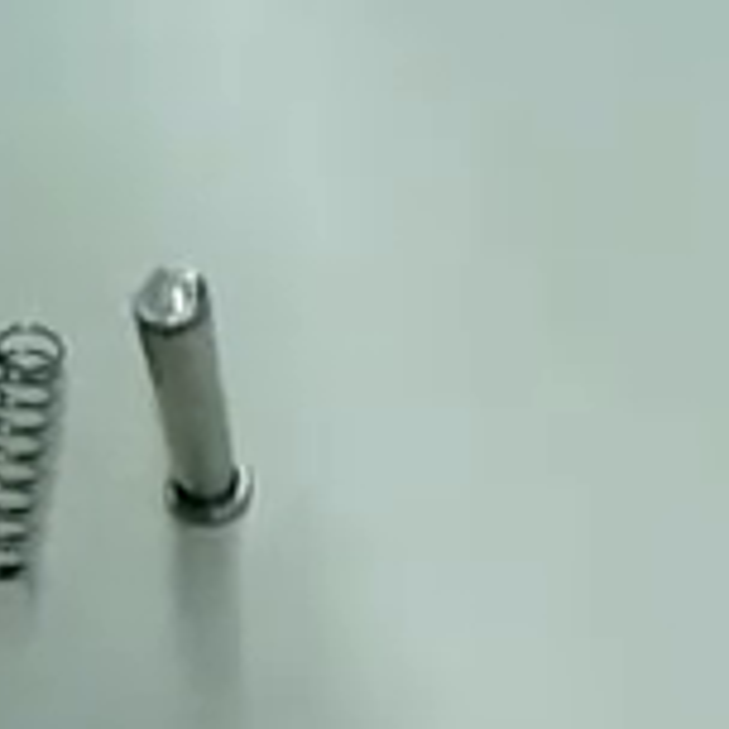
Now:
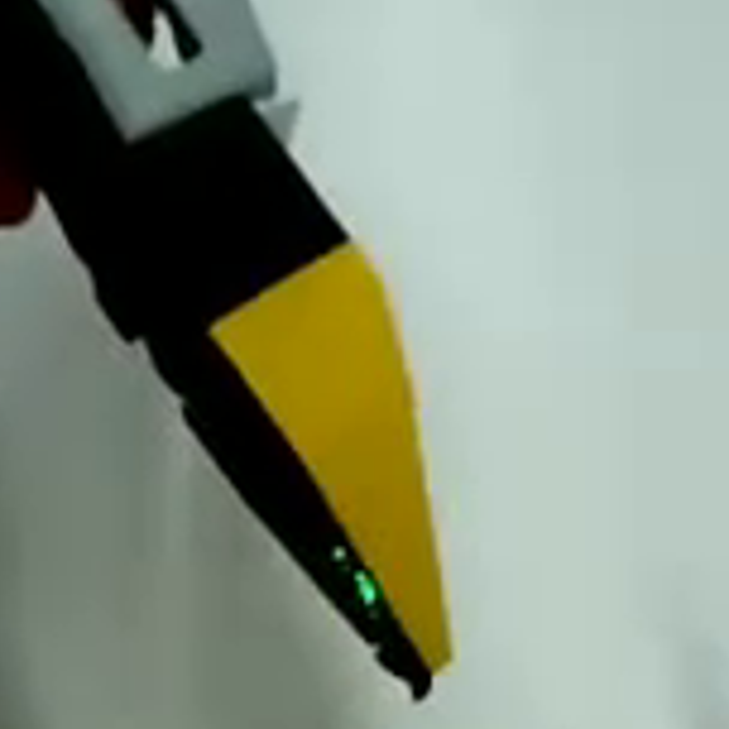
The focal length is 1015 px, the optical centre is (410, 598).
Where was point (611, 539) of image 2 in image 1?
[109, 291]
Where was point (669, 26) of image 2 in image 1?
out of view
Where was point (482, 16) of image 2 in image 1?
out of view
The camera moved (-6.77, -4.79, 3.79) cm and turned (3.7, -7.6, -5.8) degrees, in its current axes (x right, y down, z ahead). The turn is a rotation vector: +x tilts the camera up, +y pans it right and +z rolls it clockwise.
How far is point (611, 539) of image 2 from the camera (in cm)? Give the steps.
Match in image 1: (109, 291)
Lens distortion: too large to triangulate
Estimated depth ≈ 18.2 cm
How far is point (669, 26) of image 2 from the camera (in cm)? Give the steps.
Match in image 1: out of view, so can't triangulate
Estimated depth ≈ 26.2 cm
